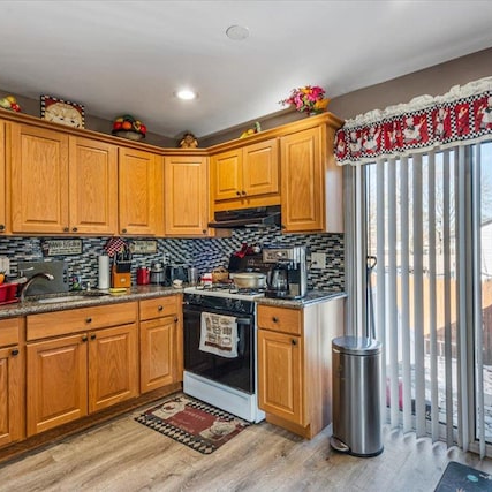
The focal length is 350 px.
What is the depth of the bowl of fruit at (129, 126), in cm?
314.8
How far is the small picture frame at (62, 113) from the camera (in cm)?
278.7
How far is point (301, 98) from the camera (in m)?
2.621
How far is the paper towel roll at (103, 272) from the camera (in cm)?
307.6
